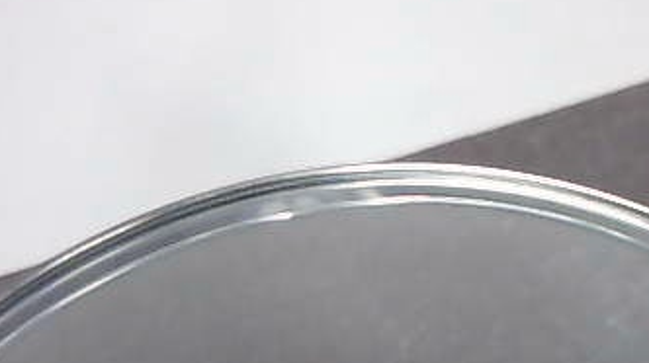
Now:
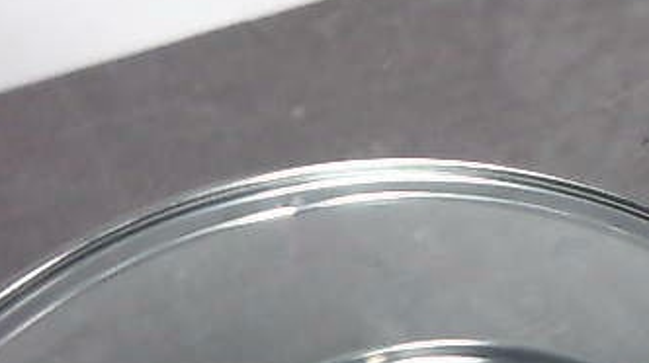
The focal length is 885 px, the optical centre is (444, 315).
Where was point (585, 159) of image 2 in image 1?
out of view
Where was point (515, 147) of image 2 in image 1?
out of view
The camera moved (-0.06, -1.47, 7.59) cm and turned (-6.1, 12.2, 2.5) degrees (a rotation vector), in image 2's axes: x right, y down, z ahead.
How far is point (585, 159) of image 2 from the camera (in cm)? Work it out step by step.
Same point in image 1: out of view, so can't triangulate
Depth by eye ~ 62.9 cm
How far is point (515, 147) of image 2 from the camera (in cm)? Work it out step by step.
Same point in image 1: out of view, so can't triangulate
Depth by eye ~ 63.4 cm
